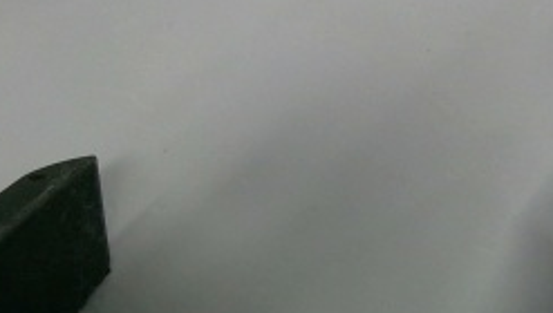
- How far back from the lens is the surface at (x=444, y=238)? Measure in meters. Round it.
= 0.10
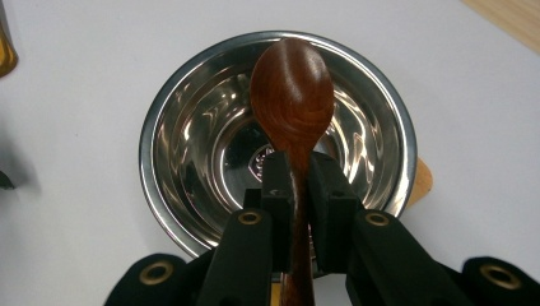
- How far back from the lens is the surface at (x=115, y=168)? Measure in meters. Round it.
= 0.19
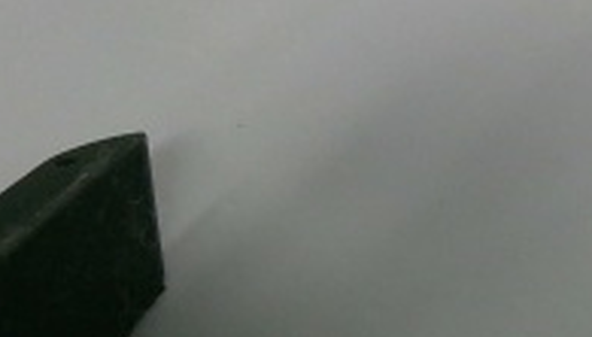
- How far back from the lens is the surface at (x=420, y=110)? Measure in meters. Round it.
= 0.11
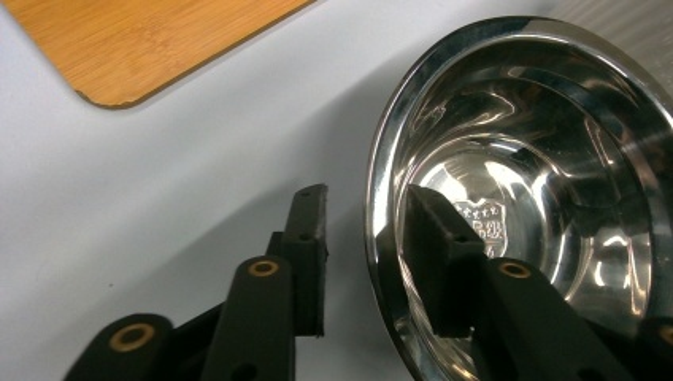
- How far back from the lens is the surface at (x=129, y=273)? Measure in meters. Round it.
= 0.11
